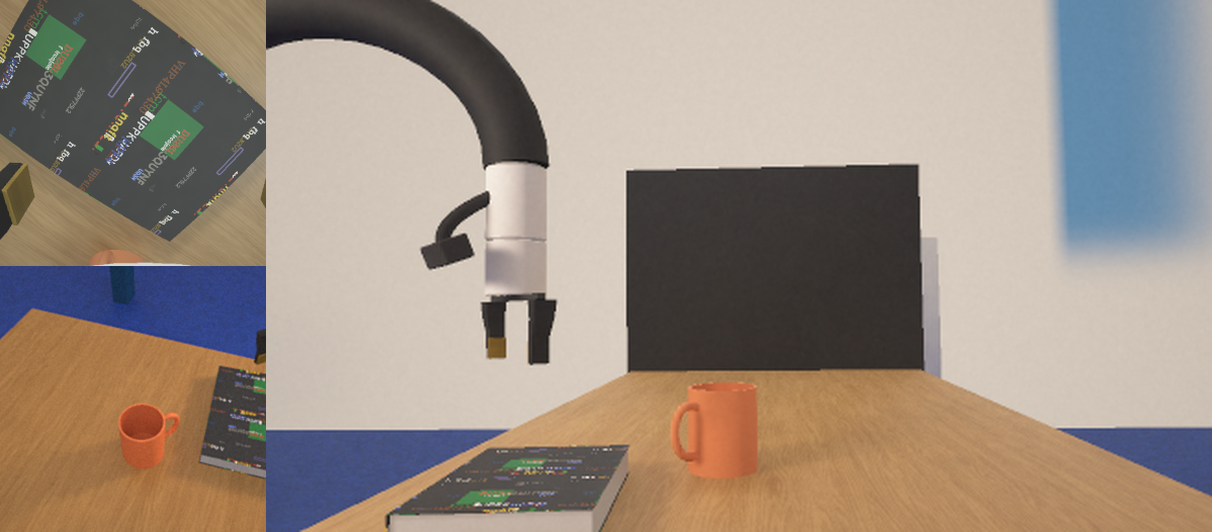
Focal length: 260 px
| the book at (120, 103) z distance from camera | 208 mm |
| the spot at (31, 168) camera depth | 273 mm |
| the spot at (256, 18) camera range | 200 mm |
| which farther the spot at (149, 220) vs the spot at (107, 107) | the spot at (149, 220) |
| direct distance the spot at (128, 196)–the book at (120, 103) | 89 mm |
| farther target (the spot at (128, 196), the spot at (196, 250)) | the spot at (196, 250) |
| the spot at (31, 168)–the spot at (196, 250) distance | 222 mm |
